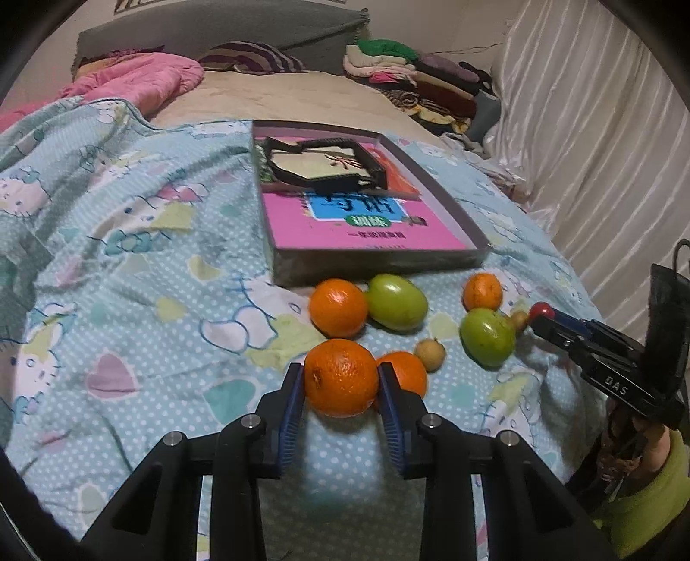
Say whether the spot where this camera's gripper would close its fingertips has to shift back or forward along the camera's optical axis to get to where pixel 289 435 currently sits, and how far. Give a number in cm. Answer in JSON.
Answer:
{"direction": "back", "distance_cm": 5.5}

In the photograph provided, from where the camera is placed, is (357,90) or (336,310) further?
(357,90)

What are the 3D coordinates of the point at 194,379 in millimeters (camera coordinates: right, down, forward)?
(-76, 40, 117)

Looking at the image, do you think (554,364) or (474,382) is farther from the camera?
(554,364)

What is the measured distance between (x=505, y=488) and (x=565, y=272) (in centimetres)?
50.9

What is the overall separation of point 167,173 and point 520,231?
0.518 metres

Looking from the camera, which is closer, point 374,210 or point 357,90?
point 374,210

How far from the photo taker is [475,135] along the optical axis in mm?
1386

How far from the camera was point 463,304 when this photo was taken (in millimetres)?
228

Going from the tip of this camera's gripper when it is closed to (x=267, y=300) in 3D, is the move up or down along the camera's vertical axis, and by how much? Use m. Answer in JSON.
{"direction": "up", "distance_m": 0.035}

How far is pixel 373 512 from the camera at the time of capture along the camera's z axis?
0.108 m

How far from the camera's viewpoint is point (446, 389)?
0.568ft

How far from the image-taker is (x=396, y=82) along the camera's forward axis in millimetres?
1153

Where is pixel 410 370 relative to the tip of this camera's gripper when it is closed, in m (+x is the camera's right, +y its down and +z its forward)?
(0.040, 0.006, 0.019)

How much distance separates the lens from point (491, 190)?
46.3 centimetres

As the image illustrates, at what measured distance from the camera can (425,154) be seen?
1.570ft

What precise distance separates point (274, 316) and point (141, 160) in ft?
1.003

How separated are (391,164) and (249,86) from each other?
70.1cm

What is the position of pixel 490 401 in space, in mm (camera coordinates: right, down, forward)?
(108, 73, 162)

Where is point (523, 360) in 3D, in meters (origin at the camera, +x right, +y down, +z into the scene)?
(0.176, 0.056, 0.210)

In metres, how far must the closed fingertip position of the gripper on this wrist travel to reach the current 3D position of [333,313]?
0.044

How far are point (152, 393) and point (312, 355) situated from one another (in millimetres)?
99

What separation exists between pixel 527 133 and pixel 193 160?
1.875 m

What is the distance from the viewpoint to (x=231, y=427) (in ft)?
0.228

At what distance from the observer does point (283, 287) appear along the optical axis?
18.9cm

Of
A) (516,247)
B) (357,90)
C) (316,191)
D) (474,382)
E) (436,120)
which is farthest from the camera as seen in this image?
(436,120)

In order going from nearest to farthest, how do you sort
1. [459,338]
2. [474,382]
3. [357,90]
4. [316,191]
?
[474,382] → [459,338] → [316,191] → [357,90]
